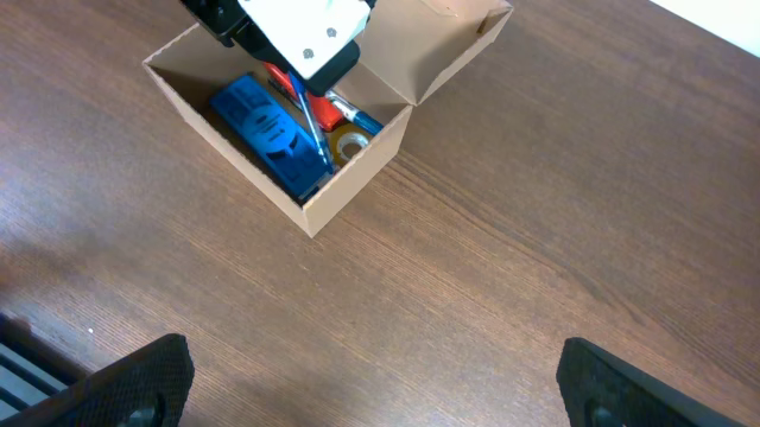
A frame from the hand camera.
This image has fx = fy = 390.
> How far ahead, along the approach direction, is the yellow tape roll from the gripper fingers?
34.0 cm.
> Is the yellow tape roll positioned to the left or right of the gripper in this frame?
Left.
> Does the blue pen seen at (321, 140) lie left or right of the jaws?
Left.
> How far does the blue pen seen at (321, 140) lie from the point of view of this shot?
39.2 cm.
